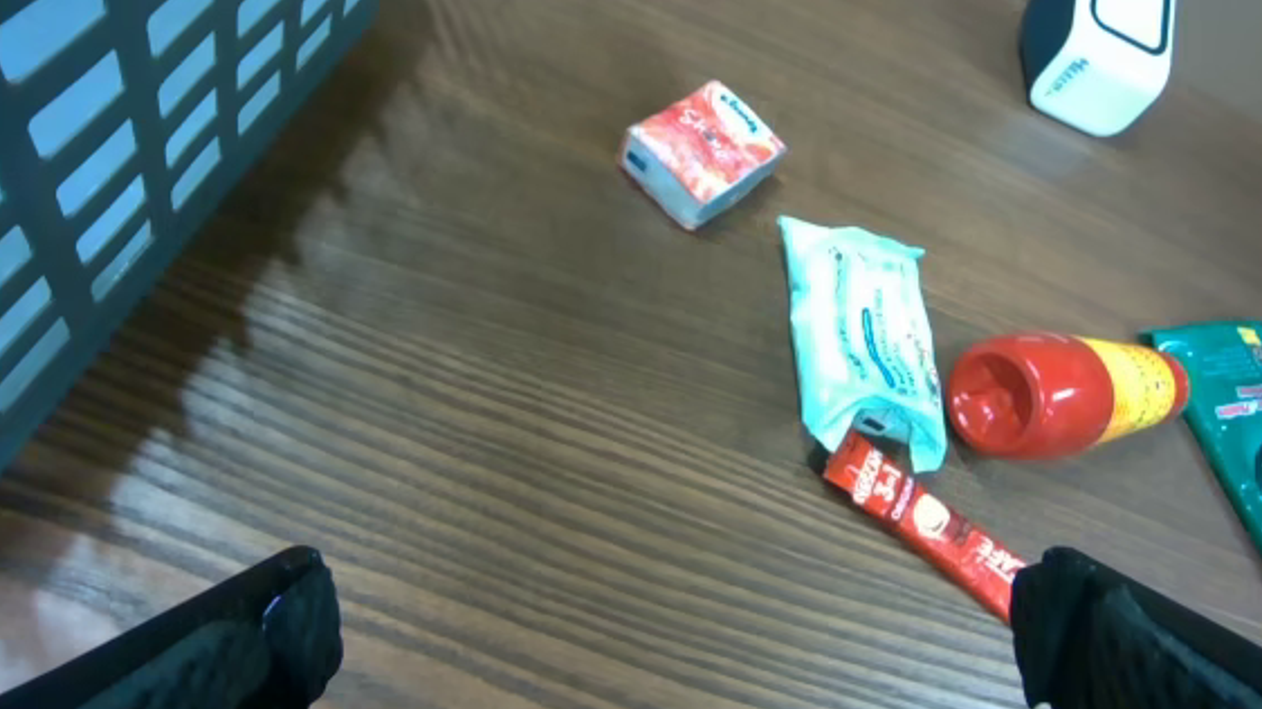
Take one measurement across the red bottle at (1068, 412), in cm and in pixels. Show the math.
True size: about 5.3 cm
Opposite edges: (1068, 337), (1068, 454)
Size in the image = 454 - 337 = 117 px
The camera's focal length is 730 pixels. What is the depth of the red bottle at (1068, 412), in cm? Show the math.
Distance from the camera = focal length * true size / size in the image = 730 * 5.3 / 117 = 33.1 cm
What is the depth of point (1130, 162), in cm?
56.7
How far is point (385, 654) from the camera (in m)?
0.232
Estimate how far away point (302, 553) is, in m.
0.090
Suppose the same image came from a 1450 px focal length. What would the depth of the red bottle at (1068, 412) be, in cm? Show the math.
Distance from the camera = focal length * true size / size in the image = 1450 * 5.3 / 117 = 65.7 cm
